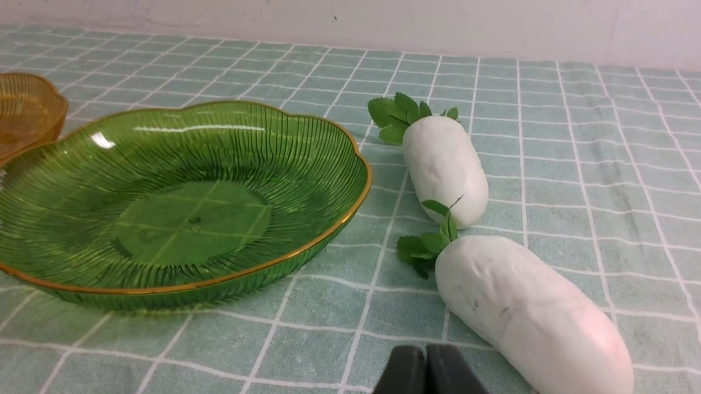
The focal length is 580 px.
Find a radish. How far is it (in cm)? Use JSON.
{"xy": [514, 300], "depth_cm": 28.3}
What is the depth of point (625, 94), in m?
0.68
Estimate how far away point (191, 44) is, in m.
0.78
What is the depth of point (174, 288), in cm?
29.8
